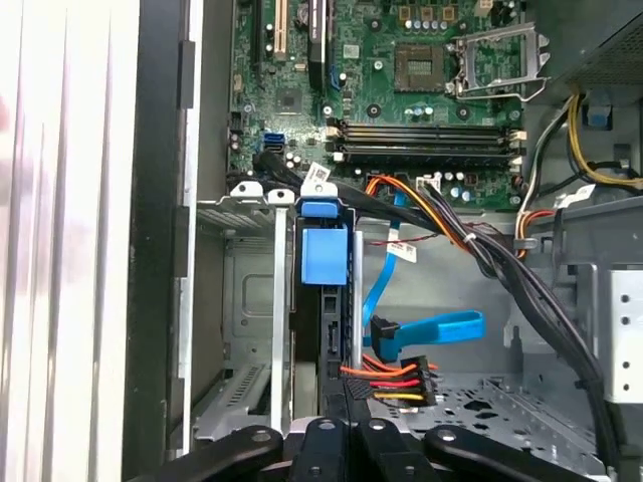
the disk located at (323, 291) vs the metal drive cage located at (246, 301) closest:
the disk
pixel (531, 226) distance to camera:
30 cm
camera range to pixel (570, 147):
31 cm
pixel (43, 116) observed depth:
35 cm
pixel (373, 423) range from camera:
12 cm
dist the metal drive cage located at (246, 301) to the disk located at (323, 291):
16 cm
